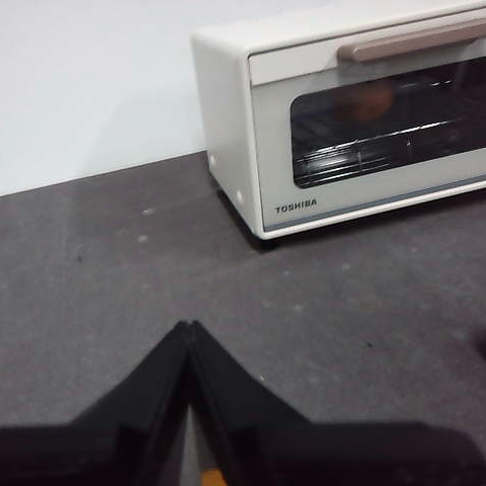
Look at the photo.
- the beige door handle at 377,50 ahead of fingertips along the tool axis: 11 inches
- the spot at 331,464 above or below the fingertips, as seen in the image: Below
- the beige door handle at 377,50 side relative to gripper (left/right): Right
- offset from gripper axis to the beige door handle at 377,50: Right by 6 inches, up by 3 inches
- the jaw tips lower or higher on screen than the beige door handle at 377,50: Lower
